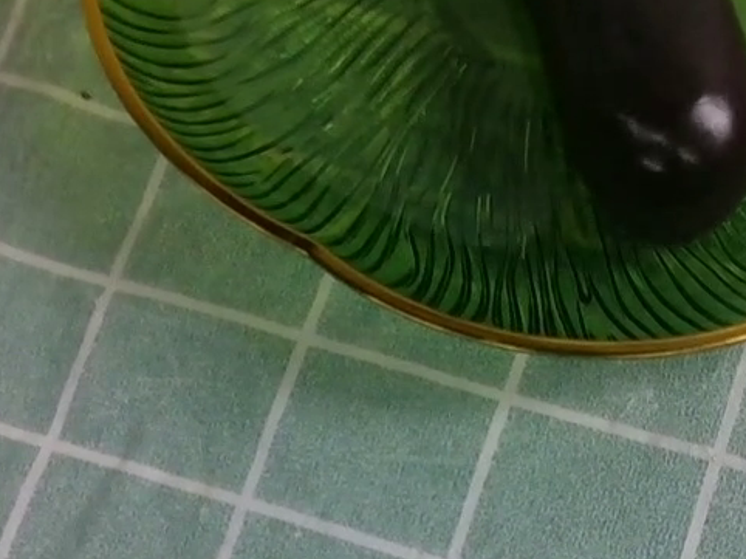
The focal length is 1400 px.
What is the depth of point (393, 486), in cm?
30.2
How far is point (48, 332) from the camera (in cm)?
31.9
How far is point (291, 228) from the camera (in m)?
0.29
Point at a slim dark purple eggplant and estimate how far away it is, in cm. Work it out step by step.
Pixel: (646, 56)
Edge pixels: (550, 83), (738, 22)
Size in the image = √((738 − 550)² + (83 − 22)²) = 198 px
True size ≈ 4.0 cm
Distance = focal length × true size ÷ size in the image = 1400 × 4.0 ÷ 198 = 28.3 cm
